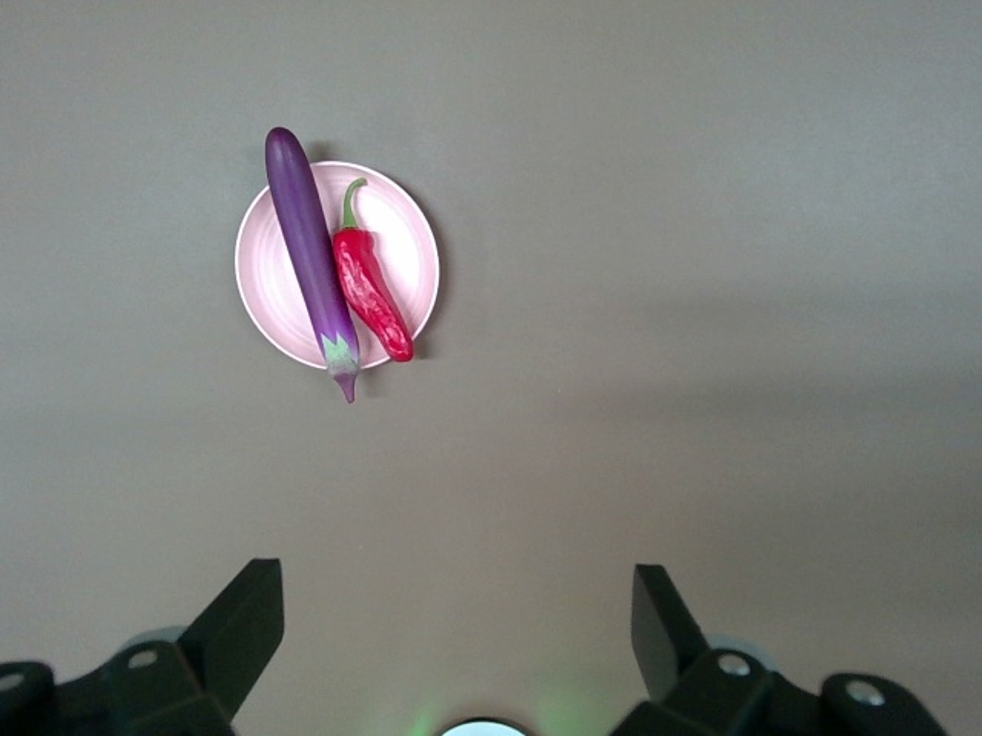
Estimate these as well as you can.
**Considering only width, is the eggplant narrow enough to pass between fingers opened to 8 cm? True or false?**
true

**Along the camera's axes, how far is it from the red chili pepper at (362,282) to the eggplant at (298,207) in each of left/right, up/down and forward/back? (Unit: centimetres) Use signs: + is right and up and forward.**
(-5, +6, -2)

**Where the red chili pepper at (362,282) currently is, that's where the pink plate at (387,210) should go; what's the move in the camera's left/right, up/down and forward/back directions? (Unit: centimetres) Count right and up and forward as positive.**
(-2, -7, -2)

